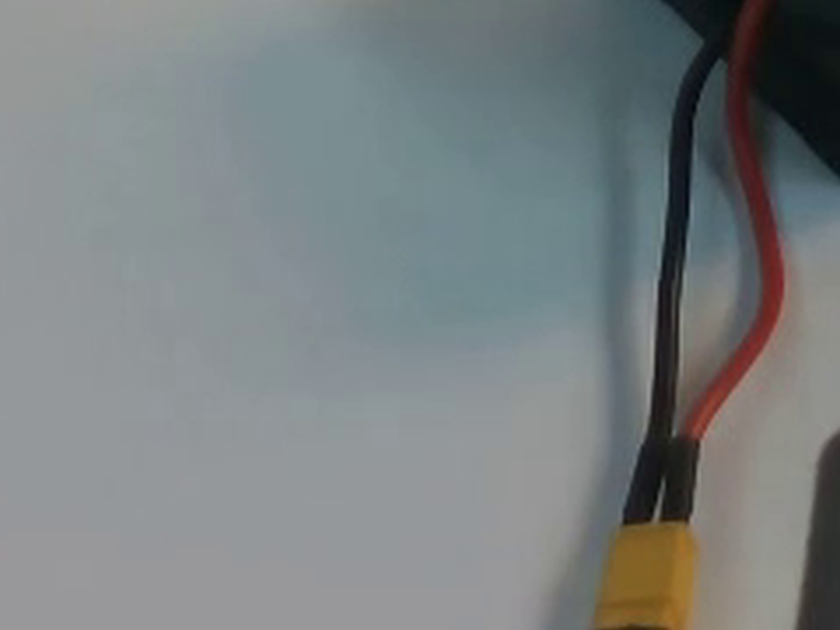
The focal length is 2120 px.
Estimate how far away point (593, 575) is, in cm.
25.2
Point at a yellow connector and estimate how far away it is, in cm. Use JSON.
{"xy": [649, 589], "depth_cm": 24.3}
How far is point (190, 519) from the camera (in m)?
0.263
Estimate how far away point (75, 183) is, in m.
0.311
